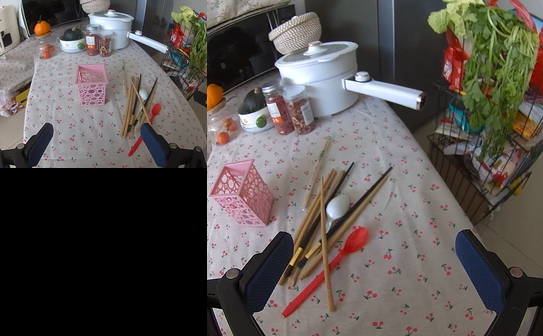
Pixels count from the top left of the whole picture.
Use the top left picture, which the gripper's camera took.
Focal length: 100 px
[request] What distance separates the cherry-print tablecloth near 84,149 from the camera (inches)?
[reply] about 8.5 inches
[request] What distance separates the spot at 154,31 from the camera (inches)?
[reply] about 32.2 inches
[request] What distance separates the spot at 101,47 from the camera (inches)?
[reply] about 18.2 inches
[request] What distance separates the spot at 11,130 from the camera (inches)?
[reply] about 18.4 inches
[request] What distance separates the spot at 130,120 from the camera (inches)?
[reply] about 10.6 inches
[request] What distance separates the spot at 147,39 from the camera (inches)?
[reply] about 17.5 inches
